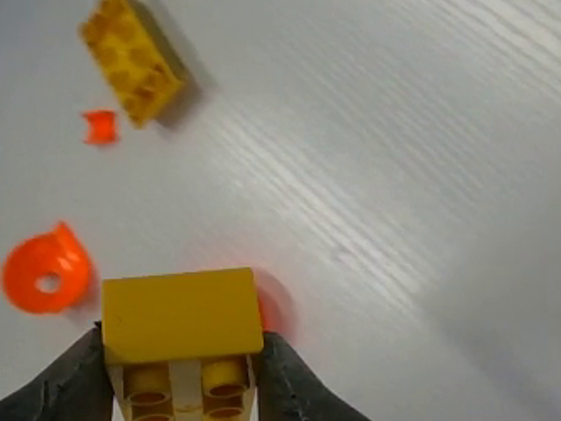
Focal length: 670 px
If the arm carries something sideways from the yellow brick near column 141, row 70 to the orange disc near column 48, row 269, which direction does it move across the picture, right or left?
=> left
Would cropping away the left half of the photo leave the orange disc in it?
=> no
